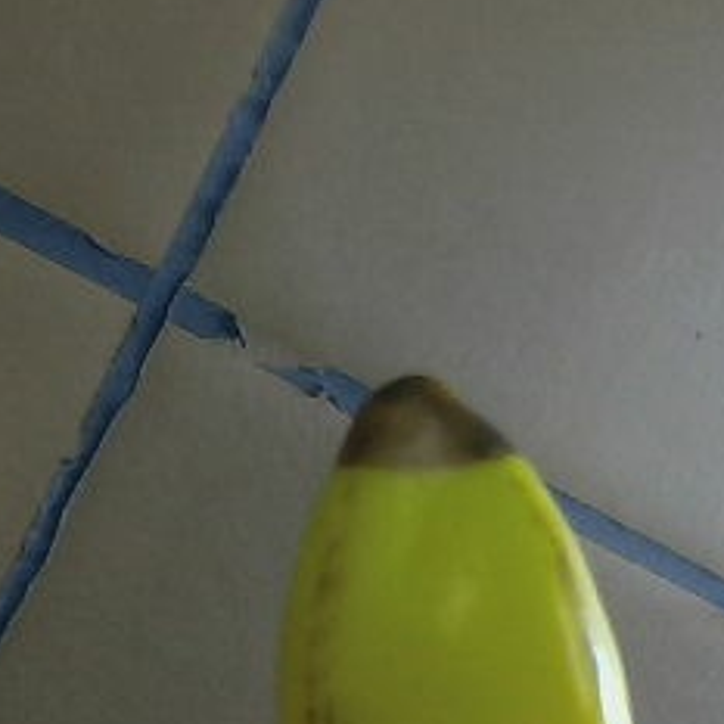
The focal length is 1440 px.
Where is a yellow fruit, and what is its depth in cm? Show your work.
Pixel: (455, 713)
Endpoints: (281, 674), (623, 674)
Size in the image = 623 - 281 = 342 px
Physical size ≈ 3.5 cm
Distance from the camera = focal length · physical size / size in the image = 1440 · 3.5 / 342 = 14.7 cm
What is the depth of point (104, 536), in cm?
37.9
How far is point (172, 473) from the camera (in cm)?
38.8
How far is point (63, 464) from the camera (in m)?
0.368
